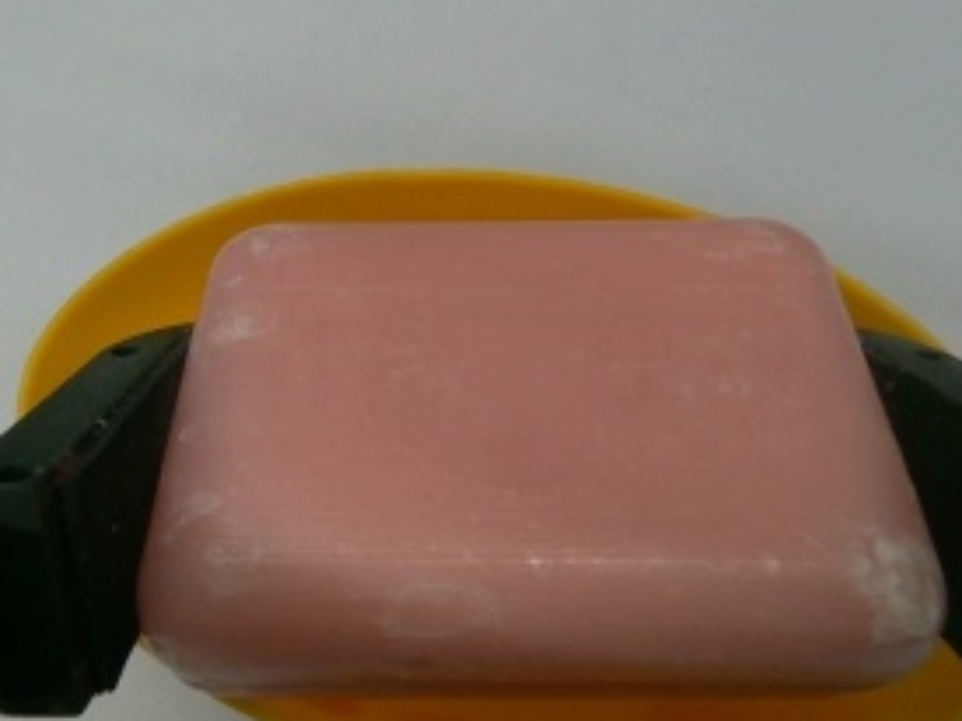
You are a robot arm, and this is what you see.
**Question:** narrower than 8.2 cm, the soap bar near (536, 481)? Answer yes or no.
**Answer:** yes

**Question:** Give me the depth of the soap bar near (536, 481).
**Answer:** 2.8 in

